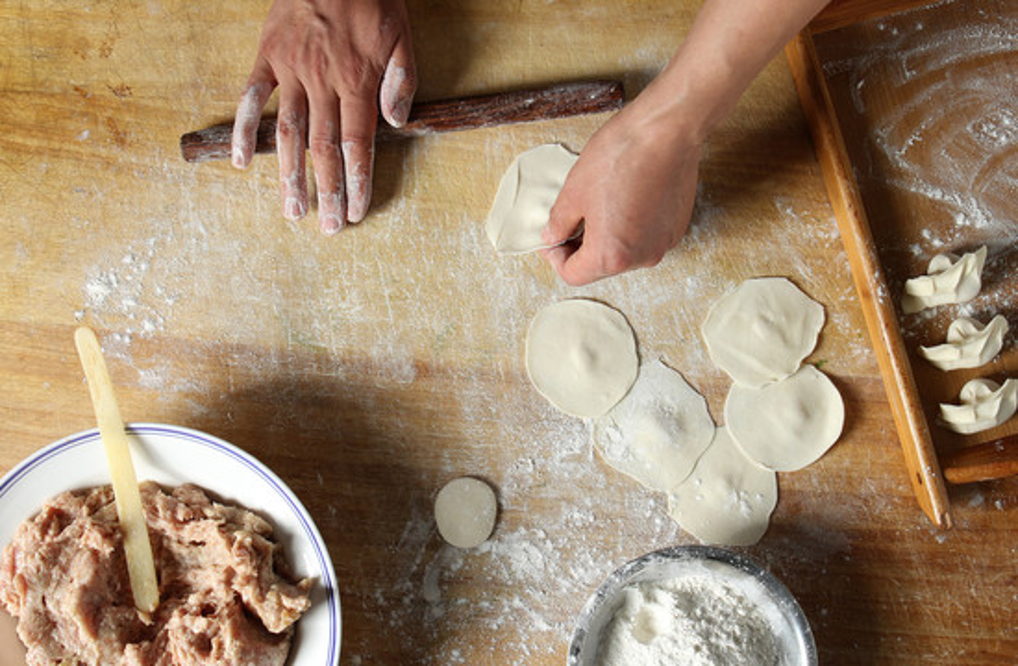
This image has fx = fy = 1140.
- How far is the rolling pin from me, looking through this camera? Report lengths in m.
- approximately 0.870 m
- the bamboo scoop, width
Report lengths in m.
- approximately 0.015 m
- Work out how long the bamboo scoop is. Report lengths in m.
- approximately 0.191 m
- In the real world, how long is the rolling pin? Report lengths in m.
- approximately 0.340 m
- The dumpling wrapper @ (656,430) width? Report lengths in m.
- approximately 0.082 m
